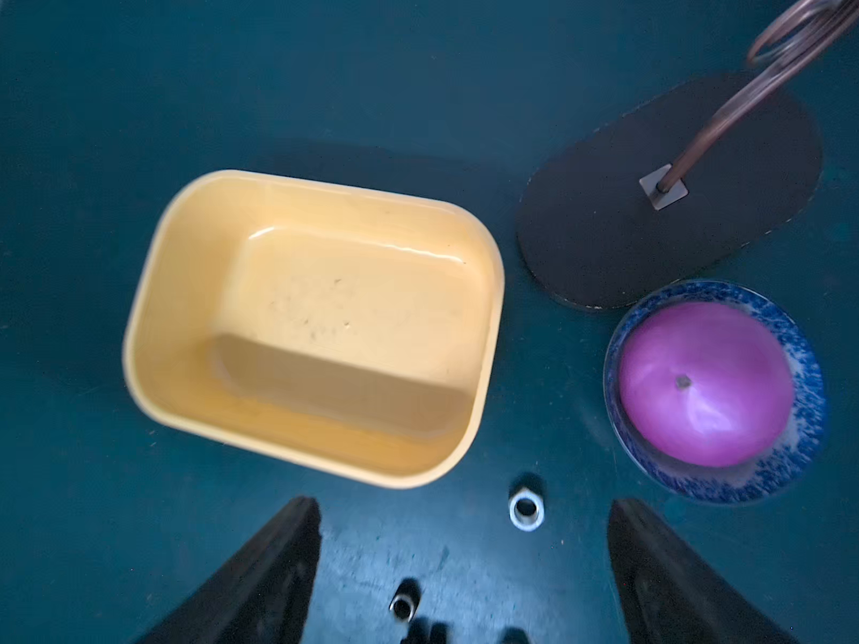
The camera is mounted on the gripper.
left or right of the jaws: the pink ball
It's right for the pink ball.

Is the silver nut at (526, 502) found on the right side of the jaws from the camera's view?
yep

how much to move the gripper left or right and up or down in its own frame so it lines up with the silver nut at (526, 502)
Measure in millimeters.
It's 50 mm right and 140 mm down.

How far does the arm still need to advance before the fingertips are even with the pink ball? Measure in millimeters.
Close to 89 mm.

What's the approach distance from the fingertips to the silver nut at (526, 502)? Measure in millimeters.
Approximately 114 mm.

